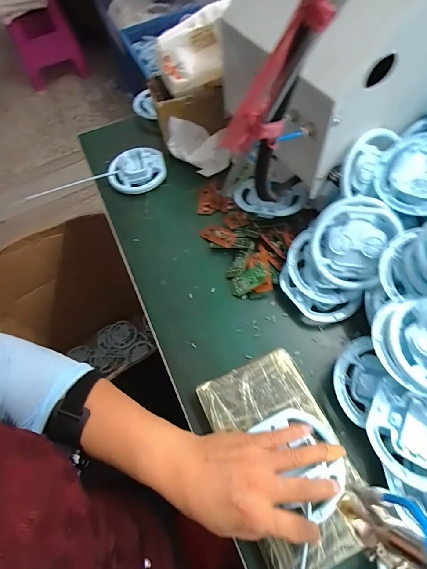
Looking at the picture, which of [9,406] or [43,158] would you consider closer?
[9,406]

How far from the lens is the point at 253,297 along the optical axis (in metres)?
0.461

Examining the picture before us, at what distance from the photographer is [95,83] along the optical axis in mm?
1777

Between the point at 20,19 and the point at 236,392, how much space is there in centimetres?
191.0

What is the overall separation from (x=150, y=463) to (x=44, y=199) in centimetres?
163.9

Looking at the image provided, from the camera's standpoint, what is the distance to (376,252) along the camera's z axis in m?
0.391

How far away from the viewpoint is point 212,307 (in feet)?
1.521

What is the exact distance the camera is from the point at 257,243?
50.2cm

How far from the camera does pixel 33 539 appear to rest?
0.199 metres

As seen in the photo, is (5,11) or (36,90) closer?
(5,11)

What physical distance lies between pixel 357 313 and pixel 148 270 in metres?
0.302

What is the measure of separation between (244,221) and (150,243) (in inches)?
6.01

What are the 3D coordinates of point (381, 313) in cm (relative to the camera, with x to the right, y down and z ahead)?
(17.8, 3.1, 35.0)

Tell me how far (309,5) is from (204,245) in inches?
13.50

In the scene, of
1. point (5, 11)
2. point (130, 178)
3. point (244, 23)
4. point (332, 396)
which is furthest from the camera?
point (5, 11)

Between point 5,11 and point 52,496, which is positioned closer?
point 52,496

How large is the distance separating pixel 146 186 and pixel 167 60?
0.187 m

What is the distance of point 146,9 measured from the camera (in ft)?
5.073

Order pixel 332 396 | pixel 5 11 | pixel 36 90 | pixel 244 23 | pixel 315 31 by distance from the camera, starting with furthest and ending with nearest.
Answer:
pixel 36 90 > pixel 5 11 > pixel 244 23 > pixel 332 396 > pixel 315 31

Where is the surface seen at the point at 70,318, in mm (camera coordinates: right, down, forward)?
(-503, 121, 1154)

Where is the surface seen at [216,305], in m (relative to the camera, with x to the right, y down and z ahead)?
(0.004, 0.029, 0.464)

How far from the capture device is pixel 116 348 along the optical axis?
46.06 inches

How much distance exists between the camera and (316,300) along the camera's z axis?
0.433m
